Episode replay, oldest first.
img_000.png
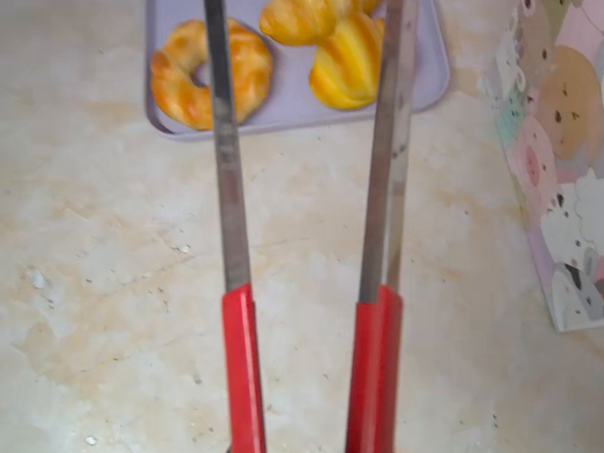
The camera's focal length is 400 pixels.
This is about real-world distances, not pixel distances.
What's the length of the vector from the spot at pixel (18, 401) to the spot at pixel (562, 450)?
383mm.

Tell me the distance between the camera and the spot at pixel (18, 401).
291mm.

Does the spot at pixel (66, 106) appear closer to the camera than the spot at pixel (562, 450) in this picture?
Nope.

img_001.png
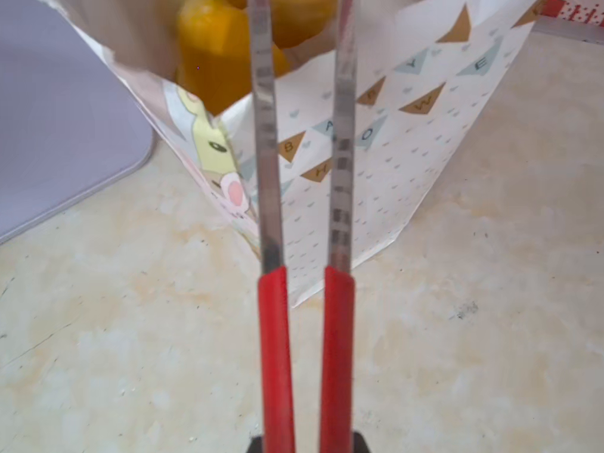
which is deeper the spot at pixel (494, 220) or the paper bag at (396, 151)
The spot at pixel (494, 220).

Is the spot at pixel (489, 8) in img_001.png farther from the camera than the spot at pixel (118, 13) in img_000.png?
Nope.

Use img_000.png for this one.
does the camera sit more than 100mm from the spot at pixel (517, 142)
Yep.

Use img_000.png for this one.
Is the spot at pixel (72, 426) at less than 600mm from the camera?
Yep.

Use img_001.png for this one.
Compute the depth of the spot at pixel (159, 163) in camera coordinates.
394mm.

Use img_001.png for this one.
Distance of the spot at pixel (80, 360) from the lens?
339mm.

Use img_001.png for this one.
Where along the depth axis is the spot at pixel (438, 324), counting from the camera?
348mm.

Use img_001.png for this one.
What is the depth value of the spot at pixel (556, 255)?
367mm.

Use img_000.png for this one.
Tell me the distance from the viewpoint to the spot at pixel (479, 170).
332mm.

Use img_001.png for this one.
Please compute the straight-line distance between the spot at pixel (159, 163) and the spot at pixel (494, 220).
325mm.

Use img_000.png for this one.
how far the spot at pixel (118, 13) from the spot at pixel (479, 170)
373mm.

